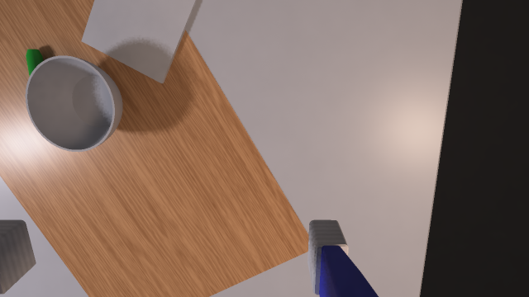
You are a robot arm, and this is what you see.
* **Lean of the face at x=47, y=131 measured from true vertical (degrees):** 10°
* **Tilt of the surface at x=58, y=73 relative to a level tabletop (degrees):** 67°
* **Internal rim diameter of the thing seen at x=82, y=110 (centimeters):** 9 centimeters
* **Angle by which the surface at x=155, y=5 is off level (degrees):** 0°
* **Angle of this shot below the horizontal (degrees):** 75°
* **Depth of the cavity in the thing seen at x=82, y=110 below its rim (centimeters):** 4 centimeters
